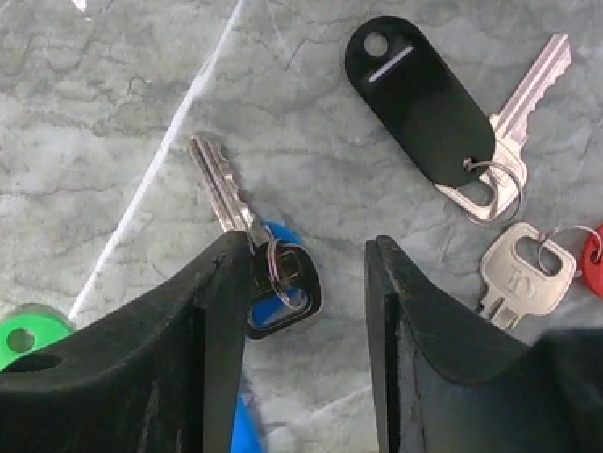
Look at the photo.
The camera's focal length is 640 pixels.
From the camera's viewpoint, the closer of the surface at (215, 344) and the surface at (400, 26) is the surface at (215, 344).
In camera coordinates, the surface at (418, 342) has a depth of 3.2 inches.
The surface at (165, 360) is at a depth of 3.3 inches.
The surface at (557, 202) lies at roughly 6.7 inches from the camera.
